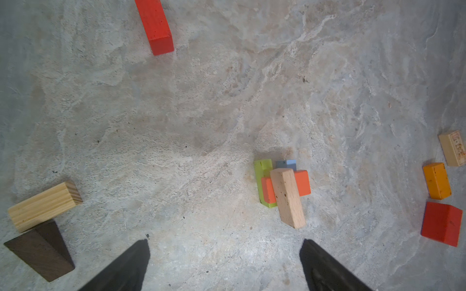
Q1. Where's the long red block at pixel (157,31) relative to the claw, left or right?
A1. left

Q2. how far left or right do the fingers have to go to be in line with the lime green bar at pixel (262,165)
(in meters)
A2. 0.053 m to the right

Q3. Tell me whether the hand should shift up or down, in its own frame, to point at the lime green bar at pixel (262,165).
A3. down

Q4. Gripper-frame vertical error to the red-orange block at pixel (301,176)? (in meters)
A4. 0.030 m down

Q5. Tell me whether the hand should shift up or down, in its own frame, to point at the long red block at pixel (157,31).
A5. up

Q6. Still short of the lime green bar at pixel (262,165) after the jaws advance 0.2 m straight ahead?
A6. no

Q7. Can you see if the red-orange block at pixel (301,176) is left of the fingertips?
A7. no

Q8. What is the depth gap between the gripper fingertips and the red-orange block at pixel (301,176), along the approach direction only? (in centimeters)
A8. 11.4 cm

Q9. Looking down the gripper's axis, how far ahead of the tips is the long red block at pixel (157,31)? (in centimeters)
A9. 18.5 cm

